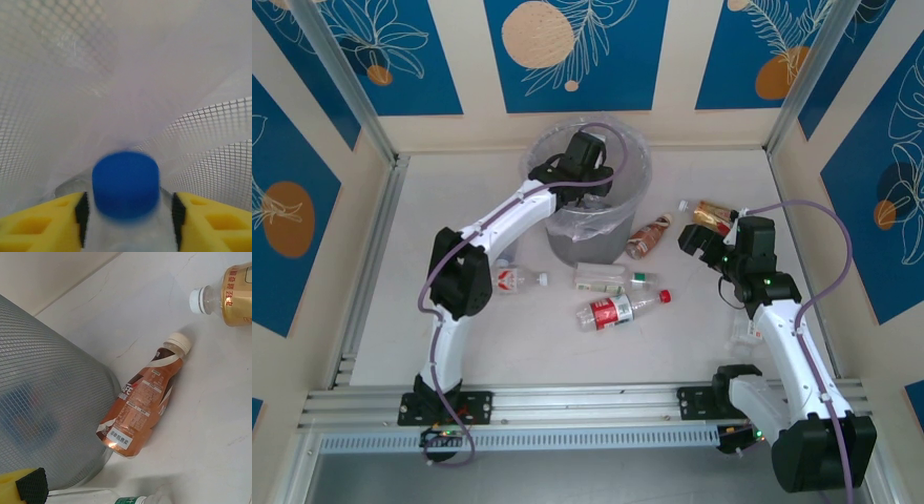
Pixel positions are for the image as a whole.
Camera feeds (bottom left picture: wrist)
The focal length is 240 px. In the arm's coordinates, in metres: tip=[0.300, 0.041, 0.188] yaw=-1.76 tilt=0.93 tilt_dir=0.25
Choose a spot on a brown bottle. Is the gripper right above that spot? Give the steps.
Brown bottle: pixel (142, 405)
Going straight down, the gripper lands at: (246, 481)
Gap right in the image ≈ -0.095 m
Gap up in the image ≈ 0.081 m
Image right, in the arm's axes = (cos(yaw), sin(yaw)) = (cos(-1.76), sin(-1.76)) = (-0.188, -0.982)
Image up, in the arm's axes = (-sin(yaw), cos(yaw)) = (0.982, -0.188)
Move = gap right * image right + gap up * image up = -0.095 * (-0.188, -0.982) + 0.081 * (0.982, -0.188) = (0.097, 0.078) m
Goal = tip + move = (0.300, 0.041) + (0.097, 0.078) = (0.397, 0.119) m
Length of the move = sqrt(0.097^2 + 0.078^2) = 0.124 m
Lined up (within 0.02 m)? 0.124 >= 0.02, so no
